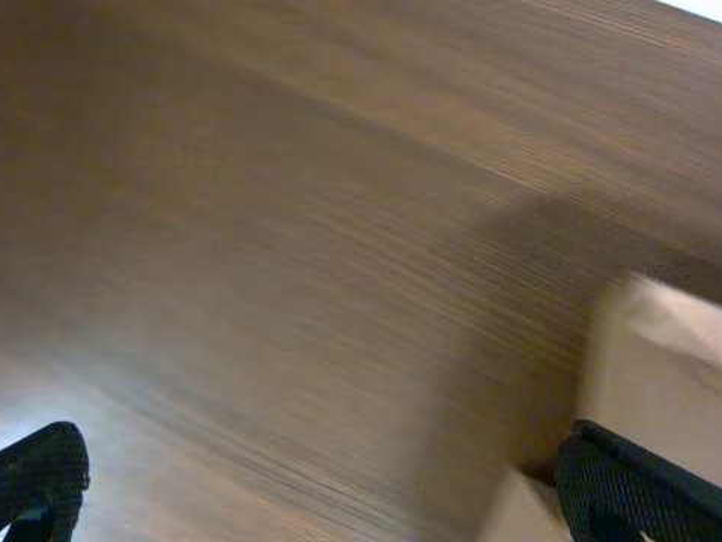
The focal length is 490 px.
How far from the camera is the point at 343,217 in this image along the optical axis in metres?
0.351

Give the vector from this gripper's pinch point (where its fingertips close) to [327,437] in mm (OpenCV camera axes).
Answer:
(-18, 84, 250)

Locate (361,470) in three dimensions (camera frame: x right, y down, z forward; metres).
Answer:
(0.000, 0.140, 0.343)

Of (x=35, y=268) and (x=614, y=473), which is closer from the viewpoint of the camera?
(x=614, y=473)

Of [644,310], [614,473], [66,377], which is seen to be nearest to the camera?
[614,473]

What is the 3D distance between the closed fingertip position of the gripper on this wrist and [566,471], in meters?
0.046

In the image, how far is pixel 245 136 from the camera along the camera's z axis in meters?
0.359

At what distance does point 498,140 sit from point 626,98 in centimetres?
9.0

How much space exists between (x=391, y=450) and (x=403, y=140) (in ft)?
0.717

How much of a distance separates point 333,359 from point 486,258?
128 mm

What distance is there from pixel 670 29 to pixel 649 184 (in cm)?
10.7

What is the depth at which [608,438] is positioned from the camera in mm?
84

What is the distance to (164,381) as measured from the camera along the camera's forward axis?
0.354 metres

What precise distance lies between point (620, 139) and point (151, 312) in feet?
1.166

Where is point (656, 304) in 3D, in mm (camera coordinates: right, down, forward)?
(197, 23, 336)

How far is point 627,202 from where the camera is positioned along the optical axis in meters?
0.340

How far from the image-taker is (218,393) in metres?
0.351

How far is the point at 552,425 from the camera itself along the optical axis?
13.25 inches

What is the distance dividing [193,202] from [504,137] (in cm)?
23.0

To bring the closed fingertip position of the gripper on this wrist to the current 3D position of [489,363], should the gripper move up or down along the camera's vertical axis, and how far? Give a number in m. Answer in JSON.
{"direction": "down", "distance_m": 0.030}

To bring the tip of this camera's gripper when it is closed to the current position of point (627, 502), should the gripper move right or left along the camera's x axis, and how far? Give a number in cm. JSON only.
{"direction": "right", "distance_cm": 4.8}

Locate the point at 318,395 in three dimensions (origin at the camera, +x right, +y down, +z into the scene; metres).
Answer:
(-0.031, 0.088, 0.347)

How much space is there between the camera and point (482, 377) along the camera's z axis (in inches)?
13.42

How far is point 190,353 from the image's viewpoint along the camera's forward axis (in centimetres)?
35.4

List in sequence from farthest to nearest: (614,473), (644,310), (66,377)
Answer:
(66,377)
(644,310)
(614,473)

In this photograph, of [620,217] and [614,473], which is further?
[620,217]

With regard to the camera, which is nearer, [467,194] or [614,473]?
[614,473]
